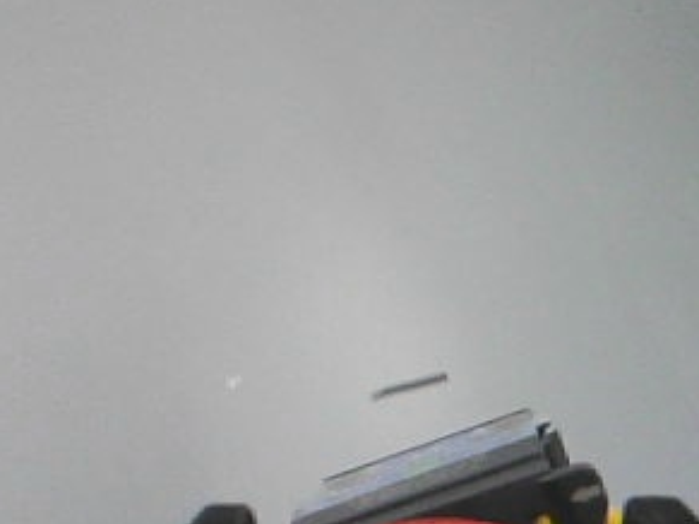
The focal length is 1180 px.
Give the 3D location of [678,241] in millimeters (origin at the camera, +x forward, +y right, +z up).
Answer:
(1418, 399, 25)

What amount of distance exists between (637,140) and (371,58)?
0.405 m

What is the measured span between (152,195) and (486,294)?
480mm

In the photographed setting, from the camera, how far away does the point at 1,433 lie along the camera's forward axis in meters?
1.390

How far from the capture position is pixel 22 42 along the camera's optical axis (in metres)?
1.817

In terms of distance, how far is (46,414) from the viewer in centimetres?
139.7

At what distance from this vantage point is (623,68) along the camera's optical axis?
1627 mm

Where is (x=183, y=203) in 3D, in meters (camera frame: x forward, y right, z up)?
(1.579, -0.215, 0.077)

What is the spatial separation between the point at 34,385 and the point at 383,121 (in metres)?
0.567

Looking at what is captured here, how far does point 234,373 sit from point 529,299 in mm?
358

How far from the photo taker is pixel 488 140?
1577 millimetres

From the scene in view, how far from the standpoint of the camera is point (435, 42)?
1705mm

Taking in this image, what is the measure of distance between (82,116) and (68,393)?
1.500 ft

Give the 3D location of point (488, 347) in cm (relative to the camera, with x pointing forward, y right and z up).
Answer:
(135.2, 16.0, -9.8)

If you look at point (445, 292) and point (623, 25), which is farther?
point (623, 25)

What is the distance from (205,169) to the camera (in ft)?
5.287

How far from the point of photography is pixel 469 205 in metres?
1.510

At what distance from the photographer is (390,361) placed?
1365 millimetres

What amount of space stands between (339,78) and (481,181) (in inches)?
11.23

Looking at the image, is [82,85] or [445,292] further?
[82,85]
